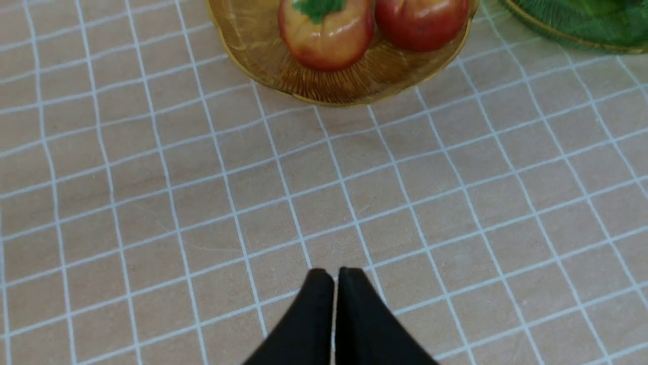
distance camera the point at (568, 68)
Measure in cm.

43

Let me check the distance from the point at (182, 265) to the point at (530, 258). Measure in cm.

28

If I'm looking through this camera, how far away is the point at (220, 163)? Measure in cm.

40

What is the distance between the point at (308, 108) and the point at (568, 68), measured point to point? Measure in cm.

25

